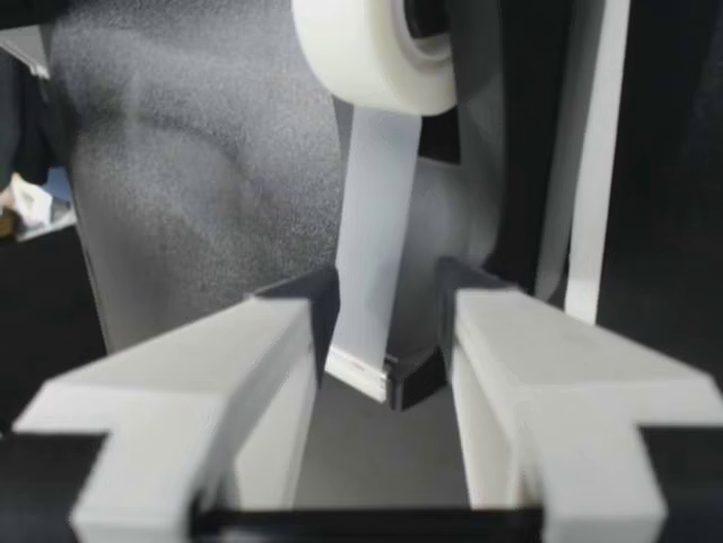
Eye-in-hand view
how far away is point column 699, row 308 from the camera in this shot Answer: 162 millimeters.
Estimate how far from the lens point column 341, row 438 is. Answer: 307 millimeters.
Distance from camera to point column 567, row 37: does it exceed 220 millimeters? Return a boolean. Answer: False
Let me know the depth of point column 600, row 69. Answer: 158 millimeters.
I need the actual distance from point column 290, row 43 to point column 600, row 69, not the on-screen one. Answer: 104 millimeters.
